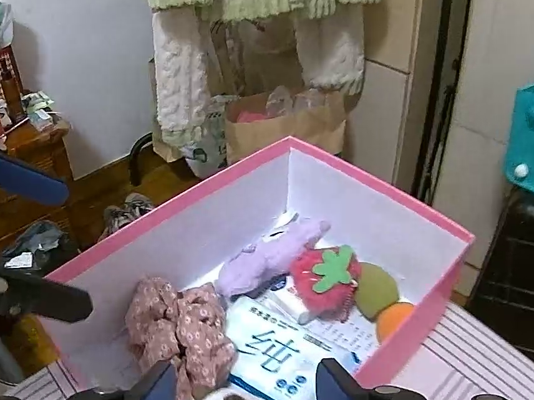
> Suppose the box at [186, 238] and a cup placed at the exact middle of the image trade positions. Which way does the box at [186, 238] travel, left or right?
Right
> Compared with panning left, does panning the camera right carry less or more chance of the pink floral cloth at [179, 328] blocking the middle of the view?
Less
